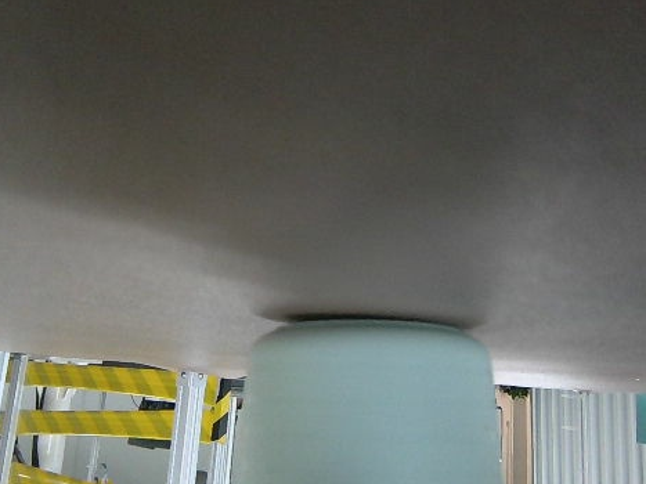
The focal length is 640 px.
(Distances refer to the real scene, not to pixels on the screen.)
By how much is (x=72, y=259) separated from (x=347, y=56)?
0.240 feet

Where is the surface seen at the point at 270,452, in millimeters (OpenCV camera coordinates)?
(-8, 33, 101)

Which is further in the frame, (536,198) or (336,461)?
(336,461)

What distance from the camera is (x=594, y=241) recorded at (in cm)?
6.5

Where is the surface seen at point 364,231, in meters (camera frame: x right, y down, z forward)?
(0.004, -0.001, 0.067)

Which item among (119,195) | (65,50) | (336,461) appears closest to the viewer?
(65,50)

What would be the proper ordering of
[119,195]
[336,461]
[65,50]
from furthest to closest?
[336,461] > [119,195] > [65,50]

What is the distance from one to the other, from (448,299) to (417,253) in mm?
28

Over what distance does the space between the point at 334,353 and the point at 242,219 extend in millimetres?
42

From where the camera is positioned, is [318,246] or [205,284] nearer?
[318,246]

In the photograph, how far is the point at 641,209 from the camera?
0.179ft

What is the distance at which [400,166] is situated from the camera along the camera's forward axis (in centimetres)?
4.9

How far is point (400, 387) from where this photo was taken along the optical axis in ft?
0.327

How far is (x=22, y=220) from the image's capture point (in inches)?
2.92

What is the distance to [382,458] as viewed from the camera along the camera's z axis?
94 millimetres

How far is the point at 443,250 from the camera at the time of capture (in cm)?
7.2

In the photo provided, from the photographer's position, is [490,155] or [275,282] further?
[275,282]

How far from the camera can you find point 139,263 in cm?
9.5

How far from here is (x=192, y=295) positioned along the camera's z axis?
127mm

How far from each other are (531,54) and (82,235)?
0.205 ft

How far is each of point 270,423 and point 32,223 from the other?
0.049 m

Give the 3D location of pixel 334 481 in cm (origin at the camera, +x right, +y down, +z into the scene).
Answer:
(0.2, 3.5, 9.3)
